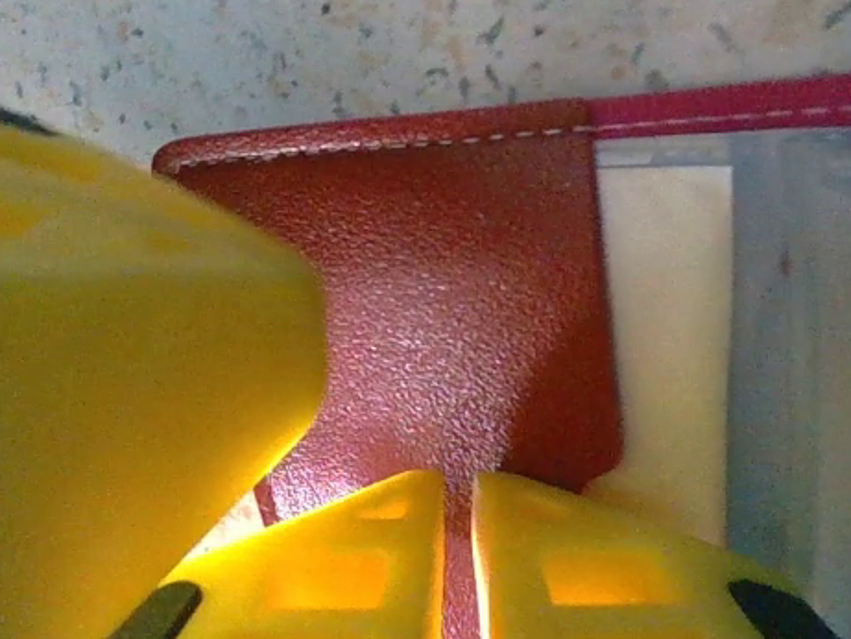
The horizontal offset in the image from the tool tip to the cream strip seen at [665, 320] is 2.2 centimetres to the right.
